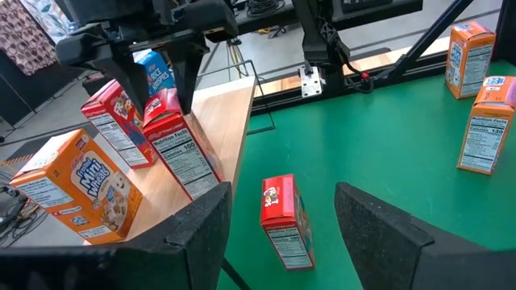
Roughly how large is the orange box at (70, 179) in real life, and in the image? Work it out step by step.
Real size ≈ 13.1 cm
Opposite edges: (39, 149), (127, 232)
Apparent size = √((127 − 39)² + (232 − 149)²) = 121 px
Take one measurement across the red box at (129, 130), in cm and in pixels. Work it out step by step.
Real size ≈ 12.6 cm
Opposite edges: (96, 93), (155, 160)
Apparent size = √((155 − 96)² + (160 − 93)²) = 89 px
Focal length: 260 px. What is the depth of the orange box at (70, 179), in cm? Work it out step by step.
Depth = focal length × real size / apparent size = 260 × 13.1 / 121 = 28.1 cm
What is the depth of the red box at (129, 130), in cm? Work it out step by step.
Depth = focal length × real size / apparent size = 260 × 12.6 / 89 = 36.8 cm
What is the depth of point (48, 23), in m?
4.55
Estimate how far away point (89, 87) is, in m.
3.49
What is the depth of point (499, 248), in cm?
31.3
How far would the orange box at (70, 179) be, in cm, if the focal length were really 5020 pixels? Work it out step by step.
Depth = focal length × real size / apparent size = 5020 × 13.1 / 121 = 543.5 cm
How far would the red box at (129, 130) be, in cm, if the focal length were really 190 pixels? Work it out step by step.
Depth = focal length × real size / apparent size = 190 × 12.6 / 89 = 26.9 cm
